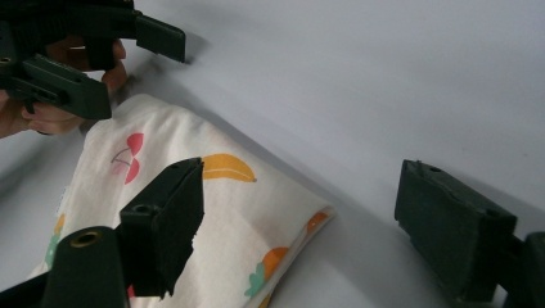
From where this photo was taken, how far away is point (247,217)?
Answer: 117 mm
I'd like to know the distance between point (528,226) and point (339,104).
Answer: 85 mm
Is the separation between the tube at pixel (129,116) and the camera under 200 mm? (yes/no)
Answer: I can't answer that: there isn't a tube in the photo.
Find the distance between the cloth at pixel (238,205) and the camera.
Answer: 121 mm
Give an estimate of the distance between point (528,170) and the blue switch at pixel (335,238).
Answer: This photo doesn't show any blue switch.
